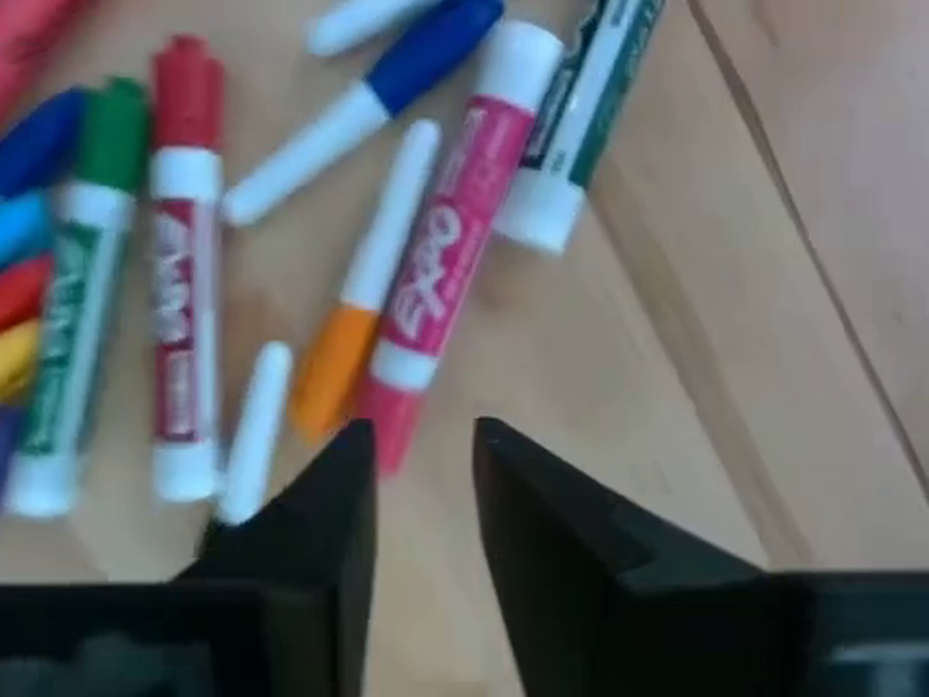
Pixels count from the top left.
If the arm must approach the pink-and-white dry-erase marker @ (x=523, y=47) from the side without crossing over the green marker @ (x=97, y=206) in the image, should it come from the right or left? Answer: right
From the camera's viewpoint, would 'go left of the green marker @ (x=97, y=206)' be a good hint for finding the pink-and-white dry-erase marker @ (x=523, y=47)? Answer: no
